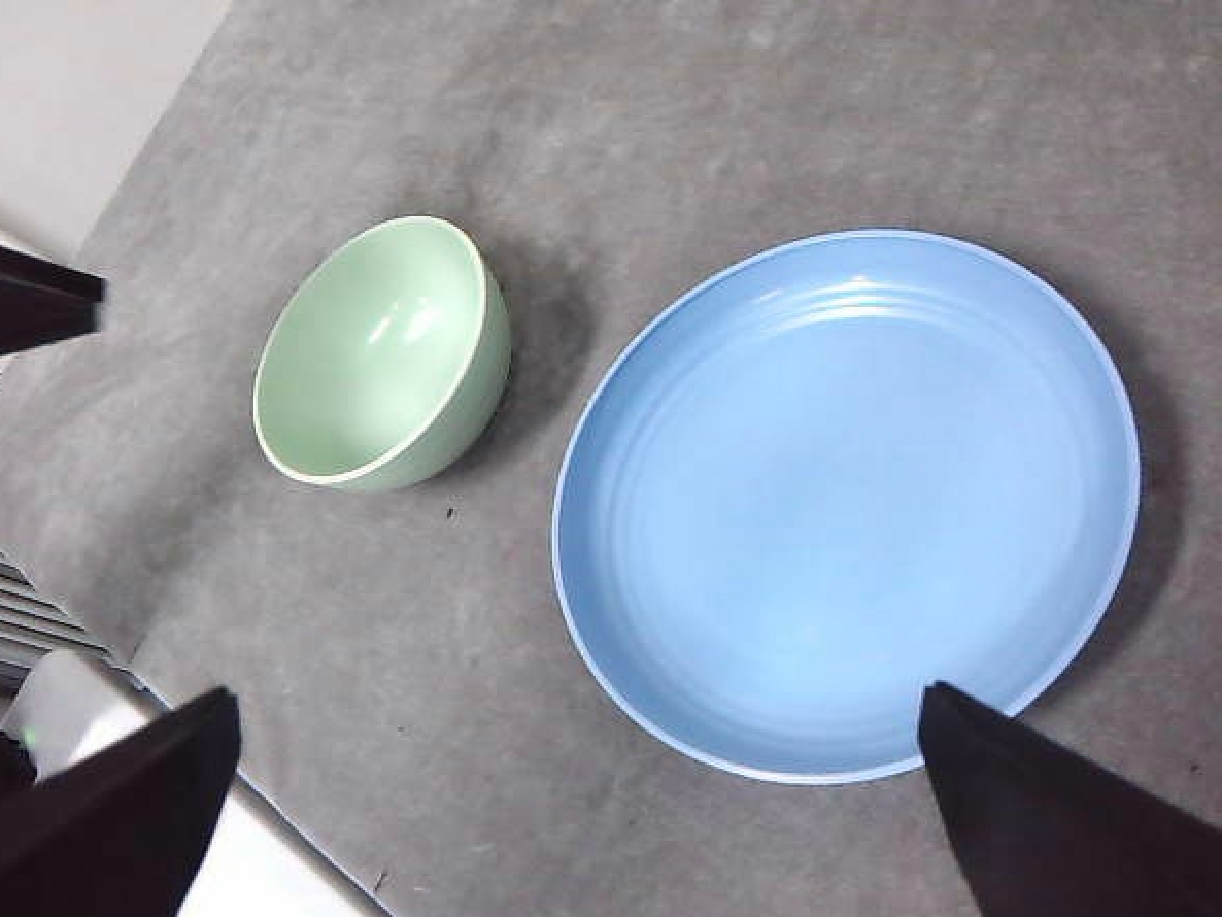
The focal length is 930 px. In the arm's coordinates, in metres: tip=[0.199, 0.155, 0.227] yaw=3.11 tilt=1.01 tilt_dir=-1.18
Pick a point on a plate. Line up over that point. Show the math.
Plate: pixel (850, 501)
Where the gripper would land: (956, 884)
Offset right in the picture: about -0.010 m
Offset up in the picture: about 0.124 m
Picture right, in the arm's axes = (cos(yaw), sin(yaw)) = (cos(3.11), sin(3.11)) = (-1.000, 0.032)
Picture up, in the arm's axes = (-sin(yaw), cos(yaw)) = (-0.032, -1.000)
Move = offset right * picture right + offset up * picture up = -0.010 * (-1.000, 0.032) + 0.124 * (-0.032, -1.000) = (0.006, -0.124) m
Goal = tip + move = (0.199, 0.155) + (0.006, -0.124) = (0.205, 0.031) m
Distance to move = sqrt(0.006^2 + (-0.124)^2) = 0.124 m
Lined up before moving (within 0.02 m)? 0.124 >= 0.02, so no
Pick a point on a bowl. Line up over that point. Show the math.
Bowl: pixel (382, 351)
Where the gripper would land: (956, 884)
Offset right in the picture: about -0.233 m
Offset up in the picture: about 0.266 m
Picture right, in the arm's axes = (cos(yaw), sin(yaw)) = (cos(3.11), sin(3.11)) = (-1.000, 0.032)
Picture up, in the arm's axes = (-sin(yaw), cos(yaw)) = (-0.032, -1.000)
Move = offset right * picture right + offset up * picture up = -0.233 * (-1.000, 0.032) + 0.266 * (-0.032, -1.000) = (0.224, -0.273) m
Goal = tip + move = (0.199, 0.155) + (0.224, -0.273) = (0.423, -0.118) m
Distance to move = sqrt(0.224^2 + (-0.273)^2) = 0.353 m
Lined up before moving (within 0.02 m)? 0.353 >= 0.02, so no
